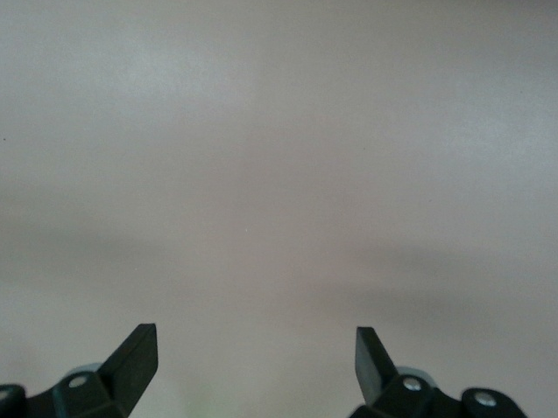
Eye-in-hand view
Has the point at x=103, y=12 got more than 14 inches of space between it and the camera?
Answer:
Yes
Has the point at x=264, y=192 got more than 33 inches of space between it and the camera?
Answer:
No
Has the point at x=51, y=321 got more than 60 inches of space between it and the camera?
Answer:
No
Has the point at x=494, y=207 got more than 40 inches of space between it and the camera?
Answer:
No
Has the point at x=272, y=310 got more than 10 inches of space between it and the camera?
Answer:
Yes
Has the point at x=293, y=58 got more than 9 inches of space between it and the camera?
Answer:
Yes
